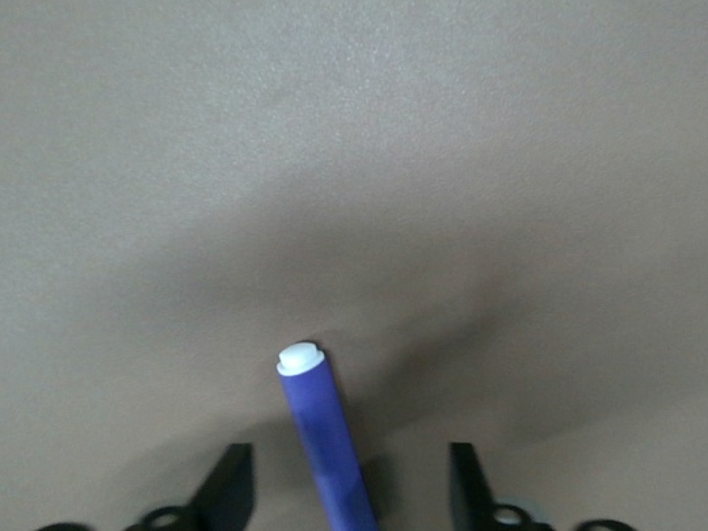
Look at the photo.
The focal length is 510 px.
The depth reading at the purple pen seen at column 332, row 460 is 15.5 cm.
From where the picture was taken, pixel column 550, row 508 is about 17.3 cm away.
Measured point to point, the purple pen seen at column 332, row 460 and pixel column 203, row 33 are 13.1 cm apart.
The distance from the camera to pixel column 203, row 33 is 14.6 cm.
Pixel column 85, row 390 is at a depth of 16.5 cm.
